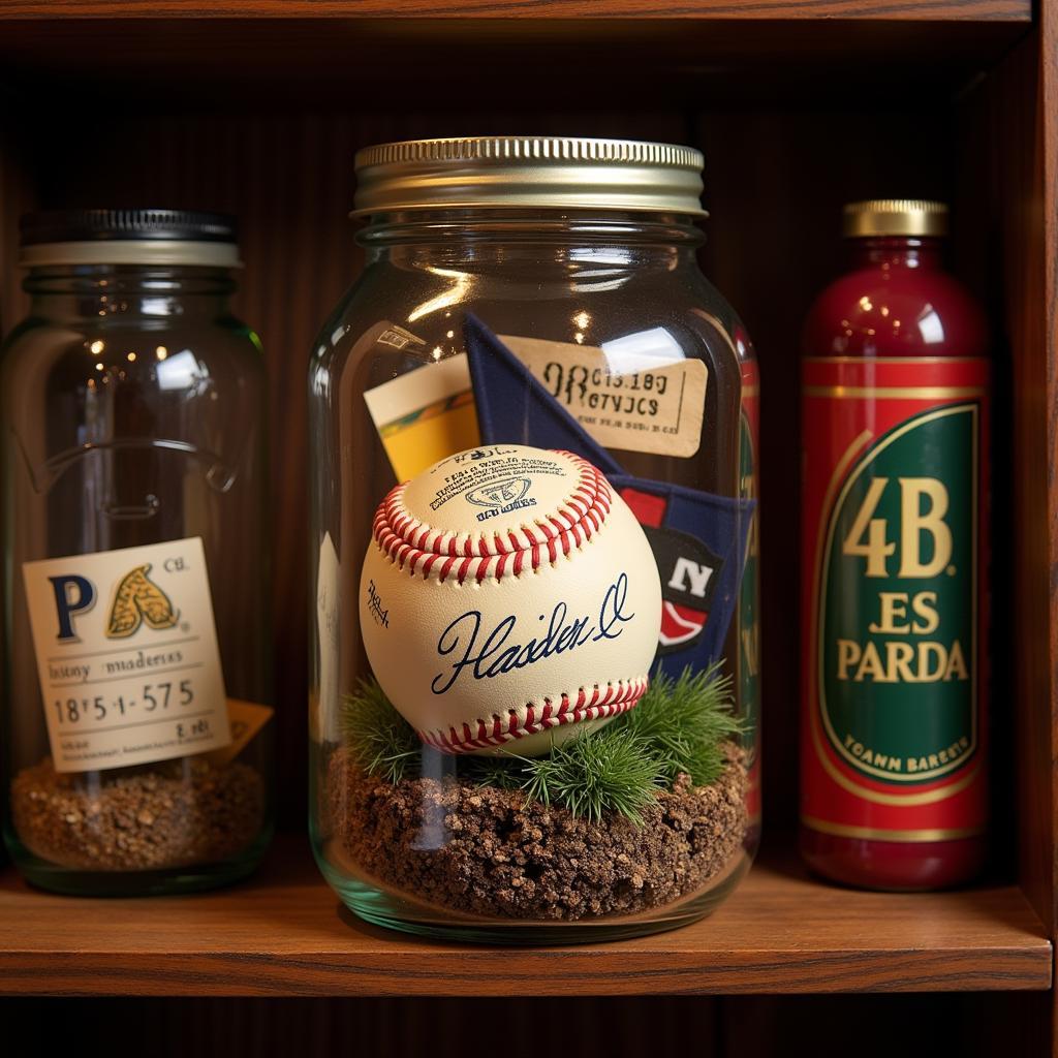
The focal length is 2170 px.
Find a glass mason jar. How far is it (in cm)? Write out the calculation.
Position in the image: (531, 550)
Endpoints: (531, 144), (531, 937)
Size in the image = 937 − 144 = 793 px
Actual size ≈ 19.6 cm
Depth = focal length × actual size ÷ size in the image = 2170 × 19.6 ÷ 793 = 53.6 cm
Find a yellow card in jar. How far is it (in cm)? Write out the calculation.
Position in the image: (425, 414)
Endpoints: (390, 461), (467, 366)
Size in the image = √((467 − 390)² + (461 − 366)²) = 122 px
Actual size ≈ 3.1 cm
Depth = focal length × actual size ÷ size in the image = 2170 × 3.1 ÷ 122 = 55.1 cm
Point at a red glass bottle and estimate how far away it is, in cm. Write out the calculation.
Position in the image: (896, 561)
Endpoints: (891, 883), (896, 201)
Size in the image = √((896 − 891)² + (883 − 201)²) = 682 px
Actual size ≈ 18.2 cm
Depth = focal length × actual size ÷ size in the image = 2170 × 18.2 ÷ 682 = 57.9 cm
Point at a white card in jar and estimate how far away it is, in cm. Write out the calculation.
Position in the image: (128, 655)
Endpoints: (112, 552), (145, 763)
Size in the image = √((145 − 112)² + (763 − 552)²) = 214 px
Actual size ≈ 5.7 cm
Depth = focal length × actual size ÷ size in the image = 2170 × 5.7 ÷ 214 = 57.8 cm
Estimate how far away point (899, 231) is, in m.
0.58
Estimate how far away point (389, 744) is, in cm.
53.2
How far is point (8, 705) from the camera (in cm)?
59.9
